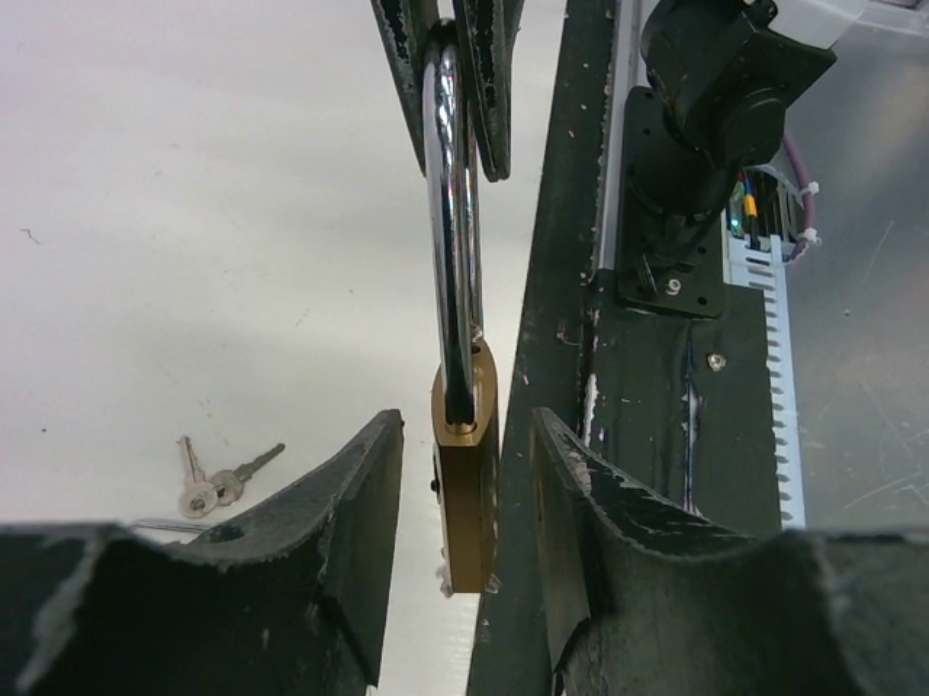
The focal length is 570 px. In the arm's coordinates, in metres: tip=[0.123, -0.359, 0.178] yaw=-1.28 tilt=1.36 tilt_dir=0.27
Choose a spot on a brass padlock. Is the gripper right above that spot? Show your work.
Brass padlock: pixel (466, 380)
Going straight down, the gripper lands at: (464, 420)
Gap right in the image ≈ -0.002 m
Gap up in the image ≈ -0.003 m
Image right, in the arm's axes = (cos(yaw), sin(yaw)) = (cos(-1.28), sin(-1.28)) = (0.287, -0.958)
Image up, in the arm's axes = (-sin(yaw), cos(yaw)) = (0.958, 0.287)
Move = gap right × image right + gap up × image up = -0.002 × (0.287, -0.958) + (-0.003) × (0.958, 0.287) = (-0.003, 0.001) m
Goal = tip + move = (0.123, -0.359) + (-0.003, 0.001) = (0.120, -0.358) m
Distance to move = √((-0.003)² + 0.001²) = 0.003 m
Lined up (within 0.02 m)? 0.003 < 0.02, so yes
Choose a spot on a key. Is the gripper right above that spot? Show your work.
Key: pixel (230, 482)
Going straight down, the gripper lands at: (464, 420)
Gap right in the image ≈ -0.113 m
Gap up in the image ≈ 0.023 m (measured parallel to the ground, though from here the point appears below the landing spot)
Image right, in the arm's axes = (cos(yaw), sin(yaw)) = (cos(-1.28), sin(-1.28)) = (0.287, -0.958)
Image up, in the arm's axes = (-sin(yaw), cos(yaw)) = (0.958, 0.287)
Move = gap right × image right + gap up × image up = -0.113 × (0.287, -0.958) + 0.023 × (0.958, 0.287) = (-0.010, 0.115) m
Goal = tip + move = (0.123, -0.359) + (-0.010, 0.115) = (0.113, -0.244) m
Distance to move = √((-0.010)² + 0.115²) = 0.115 m
Lined up (within 0.02 m)? 0.115 ≥ 0.02, so no
